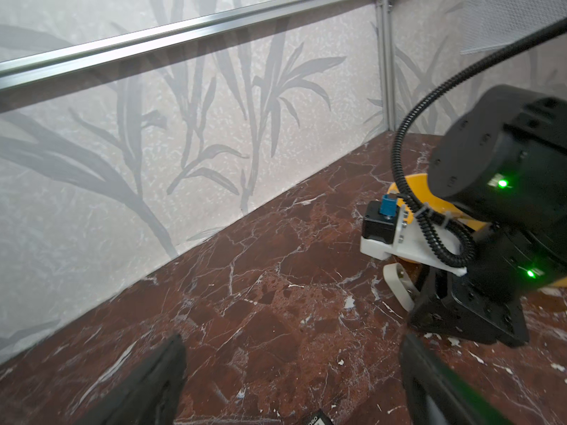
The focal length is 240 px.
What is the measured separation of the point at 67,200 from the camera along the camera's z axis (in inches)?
18.61

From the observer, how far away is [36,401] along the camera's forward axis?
369 mm

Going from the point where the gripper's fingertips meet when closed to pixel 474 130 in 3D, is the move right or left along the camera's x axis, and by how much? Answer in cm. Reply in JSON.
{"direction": "right", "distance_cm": 11.5}

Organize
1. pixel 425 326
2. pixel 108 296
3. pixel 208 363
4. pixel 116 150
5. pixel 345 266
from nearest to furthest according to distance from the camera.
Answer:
pixel 425 326 < pixel 208 363 < pixel 345 266 < pixel 116 150 < pixel 108 296

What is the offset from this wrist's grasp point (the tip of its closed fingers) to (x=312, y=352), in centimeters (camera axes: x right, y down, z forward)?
(3.5, 11.4, 20.5)

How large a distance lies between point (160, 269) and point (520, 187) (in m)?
0.599

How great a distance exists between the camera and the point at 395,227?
0.218 m

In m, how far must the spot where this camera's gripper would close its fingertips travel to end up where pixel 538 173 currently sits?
0.156

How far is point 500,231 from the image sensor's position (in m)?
0.177

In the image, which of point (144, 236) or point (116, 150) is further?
point (144, 236)

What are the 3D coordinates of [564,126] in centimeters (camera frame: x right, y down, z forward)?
(14.4, -4.1, 11.7)

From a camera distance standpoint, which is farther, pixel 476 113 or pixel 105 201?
pixel 105 201

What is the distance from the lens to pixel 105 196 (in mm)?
502

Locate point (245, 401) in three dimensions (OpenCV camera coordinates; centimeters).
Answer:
(-4.3, 20.5, 27.9)

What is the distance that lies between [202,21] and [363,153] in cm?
50.8

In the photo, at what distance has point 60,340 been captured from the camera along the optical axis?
45.9 cm

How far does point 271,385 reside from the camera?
28.4 centimetres

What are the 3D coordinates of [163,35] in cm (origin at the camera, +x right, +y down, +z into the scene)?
(-22.0, -30.5, 44.7)

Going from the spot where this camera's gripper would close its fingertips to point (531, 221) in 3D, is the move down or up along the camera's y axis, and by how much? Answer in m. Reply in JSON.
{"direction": "up", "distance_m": 0.046}

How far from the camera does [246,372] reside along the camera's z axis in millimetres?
306

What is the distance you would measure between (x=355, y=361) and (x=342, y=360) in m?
0.015

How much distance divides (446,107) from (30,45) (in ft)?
3.089

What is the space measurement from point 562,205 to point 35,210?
0.690 metres

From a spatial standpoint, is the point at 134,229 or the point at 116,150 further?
the point at 134,229

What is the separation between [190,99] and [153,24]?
13.1cm

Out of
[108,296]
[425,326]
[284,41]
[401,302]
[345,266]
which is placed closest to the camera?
[425,326]

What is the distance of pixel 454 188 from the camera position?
14.5 centimetres
